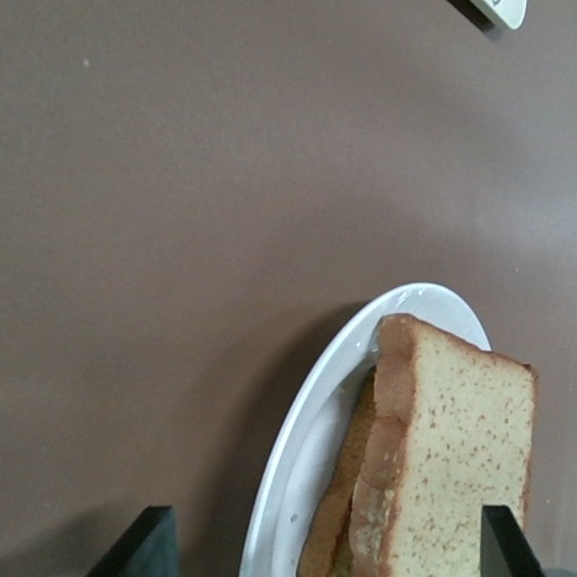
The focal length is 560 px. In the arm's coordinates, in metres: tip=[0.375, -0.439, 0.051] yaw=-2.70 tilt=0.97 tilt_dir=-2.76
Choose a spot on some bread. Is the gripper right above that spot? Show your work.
Bread: pixel (439, 506)
Spot straight below the gripper: (197, 475)
Gap right in the image: about 0.070 m
Gap up in the image: about -0.025 m
Image right, in the arm's axes = (cos(yaw), sin(yaw)) = (cos(-2.70), sin(-2.70)) = (-0.904, -0.427)
Image up, in the arm's axes = (-sin(yaw), cos(yaw)) = (0.427, -0.904)
Move = gap right * image right + gap up * image up = 0.070 * (-0.904, -0.427) + (-0.025) * (0.427, -0.904) = (-0.074, -0.007) m
Goal = tip + move = (0.375, -0.439) + (-0.074, -0.007) = (0.301, -0.446) m
Distance to move = sqrt((-0.074)^2 + (-0.007)^2) = 0.074 m
Lined up (within 0.02 m)? 0.074 >= 0.02, so no
